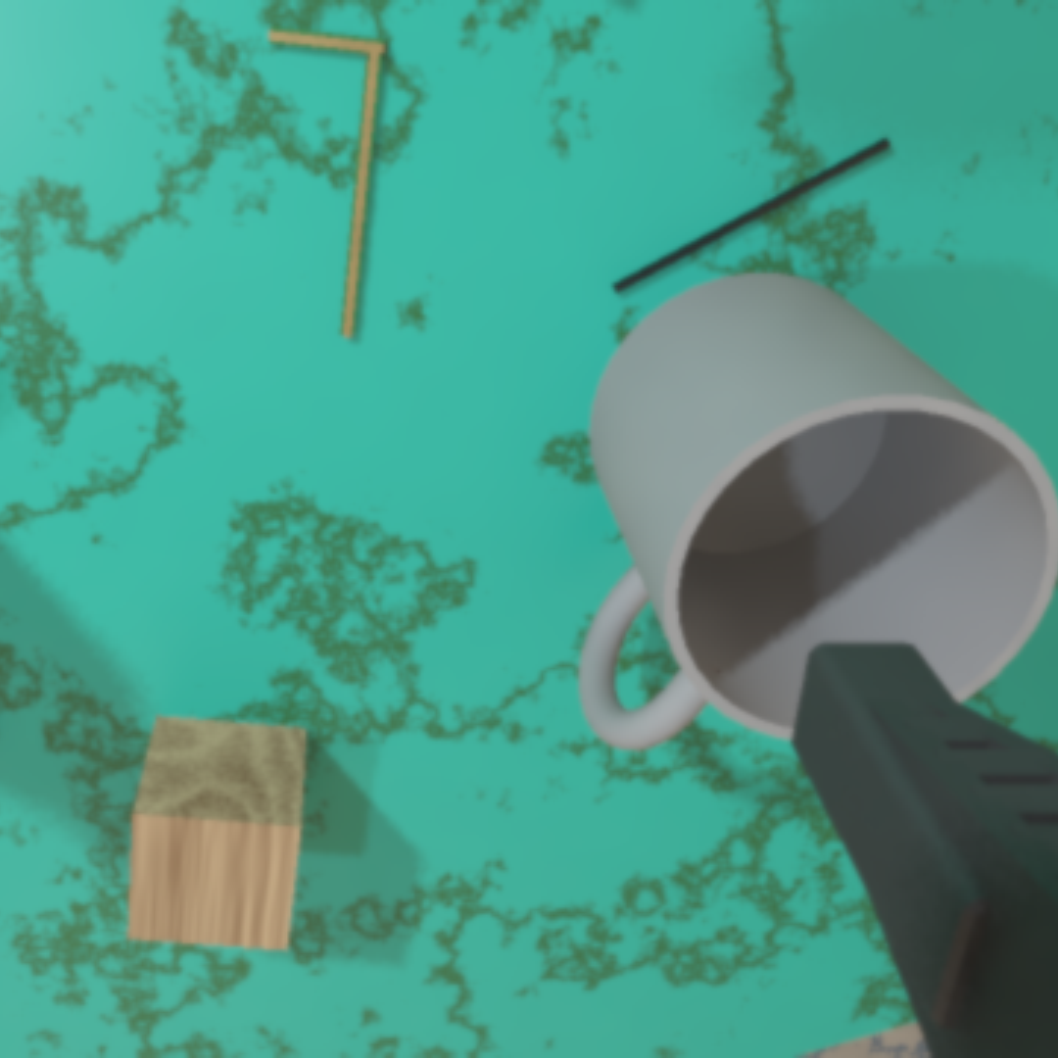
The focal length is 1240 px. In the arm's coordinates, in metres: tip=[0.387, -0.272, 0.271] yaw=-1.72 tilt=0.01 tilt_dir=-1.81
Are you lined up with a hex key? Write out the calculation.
Hex key: at (362, 151)
Going straight down, the gripper lands at: (353, 152)
Error right in the picture ~ 0.003 m
Error up in the picture ~ 0.001 m
Picture right, in the arm's axes = (cos(yaw), sin(yaw)) = (cos(-1.72), sin(-1.72)) = (-0.149, -0.989)
Picture up, in the arm's axes = (-sin(yaw), cos(yaw)) = (0.989, -0.149)
Move = error right * picture right + error up * picture up = 0.003 * (-0.149, -0.989) + 0.001 * (0.989, -0.149) = (0.001, -0.003) m
New position = tip + move = (0.387, -0.272) + (0.001, -0.003) = (0.388, -0.275) m
Distance to move = sqrt(0.001**2 + (-0.003)**2) = 0.003 m
Lined up (within 0.02 m)? 0.003 < 0.02, so yes
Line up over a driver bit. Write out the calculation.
Driver bit: at (750, 216)
Going straight down, the gripper lands at: (353, 152)
Error right in the picture ~ 0.103 m
Error up in the picture ~ -0.015 m
Picture right, in the arm's axes = (cos(yaw), sin(yaw)) = (cos(-1.72), sin(-1.72)) = (-0.149, -0.989)
Picture up, in the arm's axes = (-sin(yaw), cos(yaw)) = (0.989, -0.149)
Move = error right * picture right + error up * picture up = 0.103 * (-0.149, -0.989) + (-0.015) * (0.989, -0.149) = (-0.030, -0.100) m
New position = tip + move = (0.387, -0.272) + (-0.030, -0.100) = (0.357, -0.372) m
Distance to move = sqrt((-0.030)**2 + (-0.100)**2) = 0.104 m
Already lined up (within 0.02 m)? 0.104 >= 0.02, so no
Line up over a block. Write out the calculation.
Block: at (216, 833)
Going straight down, the gripper lands at: (353, 152)
Error right in the picture ~ -0.039 m
Error up in the picture ~ -0.180 m
Picture right, in the arm's axes = (cos(yaw), sin(yaw)) = (cos(-1.72), sin(-1.72)) = (-0.149, -0.989)
Picture up, in the arm's axes = (-sin(yaw), cos(yaw)) = (0.989, -0.149)
Move = error right * picture right + error up * picture up = -0.039 * (-0.149, -0.989) + (-0.180) * (0.989, -0.149) = (-0.172, 0.065) m
New position = tip + move = (0.387, -0.272) + (-0.172, 0.065) = (0.215, -0.207) m
Distance to move = sqrt((-0.172)**2 + 0.065**2) = 0.184 m
Already lined up (within 0.02 m)? 0.184 >= 0.02, so no
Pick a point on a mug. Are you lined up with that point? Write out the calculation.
Mug: at (803, 509)
Going straight down, the gripper lands at: (353, 152)
Error right in the picture ~ 0.131 m
Error up in the picture ~ -0.099 m
Picture right, in the arm's axes = (cos(yaw), sin(yaw)) = (cos(-1.72), sin(-1.72)) = (-0.149, -0.989)
Picture up, in the arm's axes = (-sin(yaw), cos(yaw)) = (0.989, -0.149)
Move = error right * picture right + error up * picture up = 0.131 * (-0.149, -0.989) + (-0.099) * (0.989, -0.149) = (-0.117, -0.115) m
New position = tip + move = (0.387, -0.272) + (-0.117, -0.115) = (0.270, -0.387) m
Distance to move = sqrt((-0.117)**2 + (-0.115)**2) = 0.164 m
Lined up (within 0.02 m)? 0.164 >= 0.02, so no
